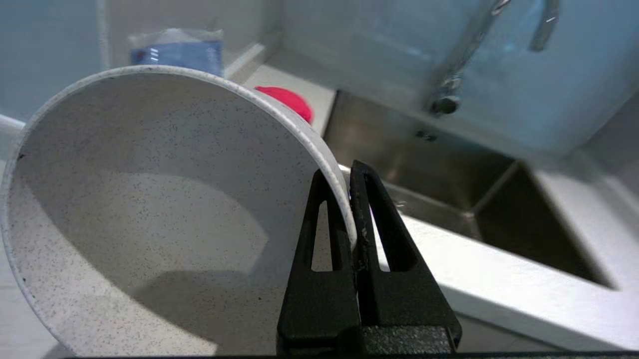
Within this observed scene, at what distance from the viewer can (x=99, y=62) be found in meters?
0.271

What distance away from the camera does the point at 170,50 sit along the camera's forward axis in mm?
322

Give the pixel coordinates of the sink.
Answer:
(449, 160)

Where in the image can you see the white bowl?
[149,209]

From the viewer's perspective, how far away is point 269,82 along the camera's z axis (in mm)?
697

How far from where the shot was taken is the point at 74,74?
0.922ft

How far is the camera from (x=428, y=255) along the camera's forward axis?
1.327ft
